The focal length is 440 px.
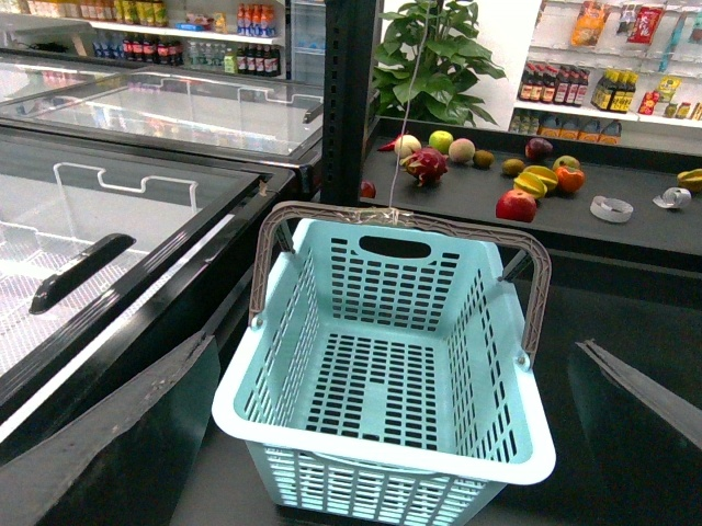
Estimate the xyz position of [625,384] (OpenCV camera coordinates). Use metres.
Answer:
(0.052, 0.022, 0.083)

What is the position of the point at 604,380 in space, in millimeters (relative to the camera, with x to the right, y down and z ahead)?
(51, 23, 88)

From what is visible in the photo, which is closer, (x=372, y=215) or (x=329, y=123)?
(x=372, y=215)

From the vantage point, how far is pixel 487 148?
5.228 feet

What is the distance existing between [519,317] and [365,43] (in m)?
0.578

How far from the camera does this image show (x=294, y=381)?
584 mm

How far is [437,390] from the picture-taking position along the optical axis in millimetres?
643

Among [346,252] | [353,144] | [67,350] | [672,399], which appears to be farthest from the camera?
[353,144]

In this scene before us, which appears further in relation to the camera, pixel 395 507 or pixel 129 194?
pixel 129 194

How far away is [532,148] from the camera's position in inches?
58.96

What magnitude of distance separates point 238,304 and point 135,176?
0.454 meters

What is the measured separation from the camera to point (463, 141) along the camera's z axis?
4.721ft

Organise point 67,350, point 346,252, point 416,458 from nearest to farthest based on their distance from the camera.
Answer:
point 416,458
point 67,350
point 346,252

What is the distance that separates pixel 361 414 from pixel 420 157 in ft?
2.785

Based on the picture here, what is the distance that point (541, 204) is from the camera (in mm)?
1242

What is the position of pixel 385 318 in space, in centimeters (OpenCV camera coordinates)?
(5.8, 8.3, 73.5)

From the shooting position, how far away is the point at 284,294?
519 mm

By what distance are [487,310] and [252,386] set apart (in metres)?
0.303

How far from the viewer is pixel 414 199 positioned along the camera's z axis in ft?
3.991

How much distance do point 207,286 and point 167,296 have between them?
0.075 m

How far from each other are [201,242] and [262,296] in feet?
1.019

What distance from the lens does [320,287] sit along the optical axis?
2.295 ft

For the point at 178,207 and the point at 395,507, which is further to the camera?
the point at 178,207
